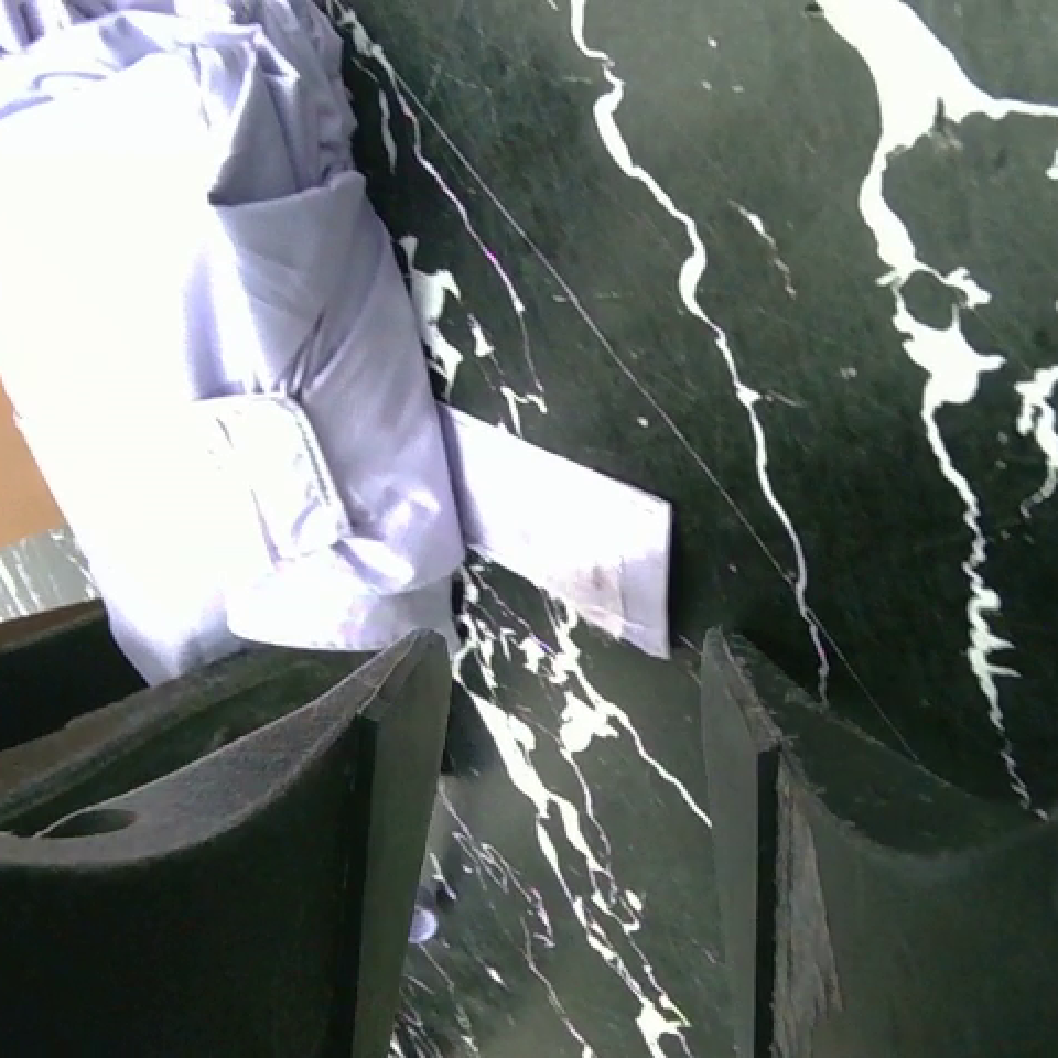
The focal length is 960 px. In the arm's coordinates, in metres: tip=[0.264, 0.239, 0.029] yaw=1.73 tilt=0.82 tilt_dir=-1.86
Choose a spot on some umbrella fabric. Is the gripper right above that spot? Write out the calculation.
Umbrella fabric: pixel (115, 131)
Going straight down, the gripper lands at: (646, 603)
Error right in the picture ≈ -0.065 m
Error up in the picture ≈ 0.071 m
Picture right, in the arm's axes = (cos(yaw), sin(yaw)) = (cos(1.73), sin(1.73)) = (-0.159, 0.987)
Picture up, in the arm's axes = (-sin(yaw), cos(yaw)) = (-0.987, -0.159)
Move = error right × picture right + error up × picture up = -0.065 × (-0.159, 0.987) + 0.071 × (-0.987, -0.159) = (-0.060, -0.075) m
Goal = tip + move = (0.264, 0.239) + (-0.060, -0.075) = (0.204, 0.164) m
Distance to move = √((-0.060)² + (-0.075)²) = 0.096 m
Lined up (within 0.02 m)? 0.096 ≥ 0.02, so no
